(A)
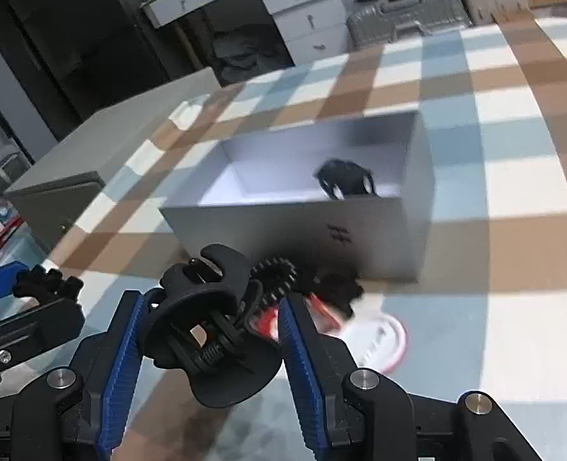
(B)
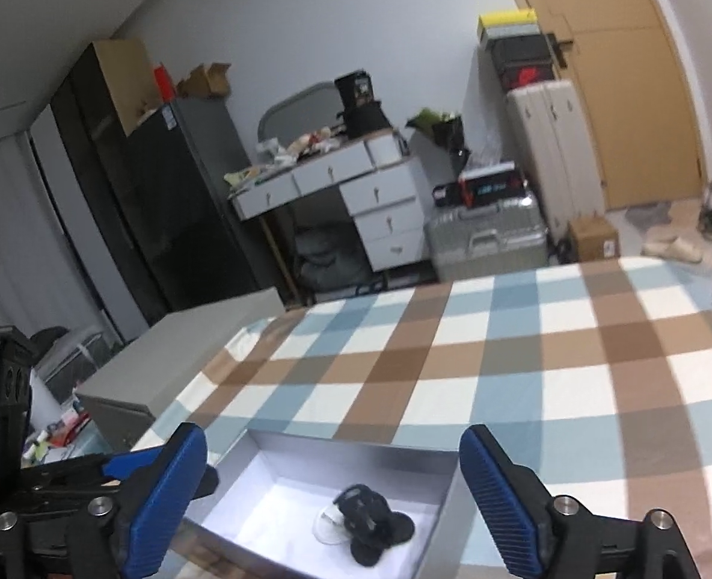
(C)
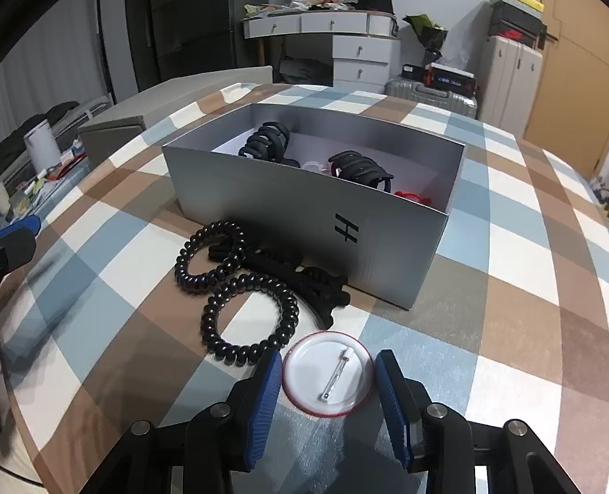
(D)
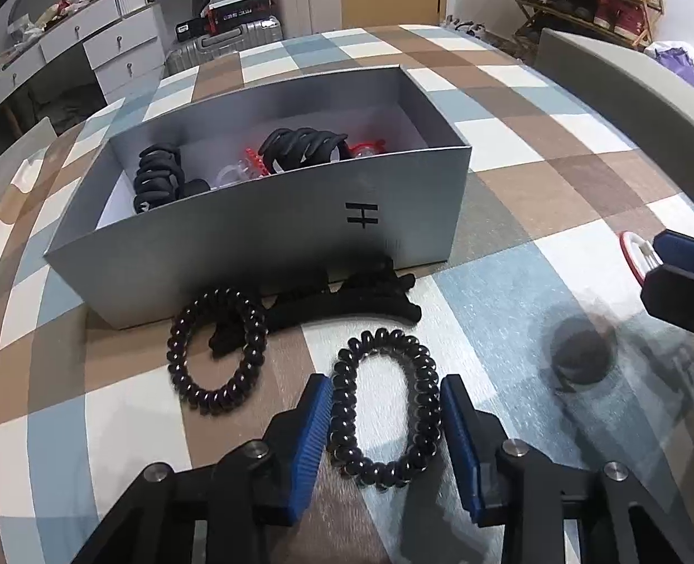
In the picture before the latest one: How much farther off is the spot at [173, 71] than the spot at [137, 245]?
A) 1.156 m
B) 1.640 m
B
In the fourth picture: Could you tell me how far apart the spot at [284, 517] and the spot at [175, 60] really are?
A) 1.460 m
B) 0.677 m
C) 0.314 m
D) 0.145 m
A
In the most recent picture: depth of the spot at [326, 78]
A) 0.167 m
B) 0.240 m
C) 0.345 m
A
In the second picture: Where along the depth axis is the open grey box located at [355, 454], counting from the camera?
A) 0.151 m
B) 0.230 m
B
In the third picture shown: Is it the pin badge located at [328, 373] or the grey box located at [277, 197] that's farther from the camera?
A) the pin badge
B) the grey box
B
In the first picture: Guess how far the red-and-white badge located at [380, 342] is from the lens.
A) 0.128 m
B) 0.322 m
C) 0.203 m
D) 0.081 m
C
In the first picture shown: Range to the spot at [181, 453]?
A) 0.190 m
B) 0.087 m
A
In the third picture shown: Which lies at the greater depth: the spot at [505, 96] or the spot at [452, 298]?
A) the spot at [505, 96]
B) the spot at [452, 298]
A
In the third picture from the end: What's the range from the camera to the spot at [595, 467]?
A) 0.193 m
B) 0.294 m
A
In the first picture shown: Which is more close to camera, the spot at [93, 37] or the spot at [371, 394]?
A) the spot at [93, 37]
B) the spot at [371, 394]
B
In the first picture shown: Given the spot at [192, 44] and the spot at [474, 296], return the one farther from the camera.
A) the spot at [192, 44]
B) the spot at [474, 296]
A
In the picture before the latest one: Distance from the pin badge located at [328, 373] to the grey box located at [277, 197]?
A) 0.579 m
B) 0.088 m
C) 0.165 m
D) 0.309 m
B
